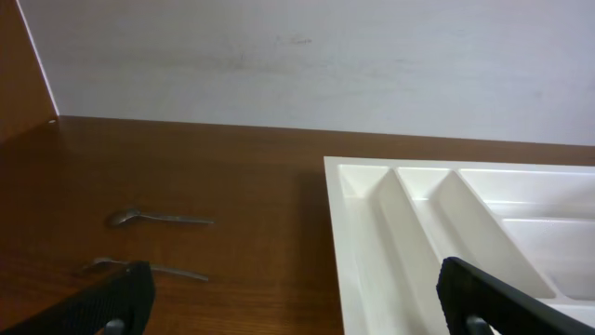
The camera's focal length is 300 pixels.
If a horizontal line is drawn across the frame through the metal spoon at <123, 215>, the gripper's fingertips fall below it.
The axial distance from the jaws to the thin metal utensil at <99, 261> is 16 cm.
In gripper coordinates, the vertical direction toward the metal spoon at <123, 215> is down.
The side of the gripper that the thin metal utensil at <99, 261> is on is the left.
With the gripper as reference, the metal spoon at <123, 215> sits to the left.
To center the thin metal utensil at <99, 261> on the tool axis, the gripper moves 21 cm to the left and 15 cm down.
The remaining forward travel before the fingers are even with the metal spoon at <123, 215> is 24 cm.
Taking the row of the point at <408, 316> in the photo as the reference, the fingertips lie above it.
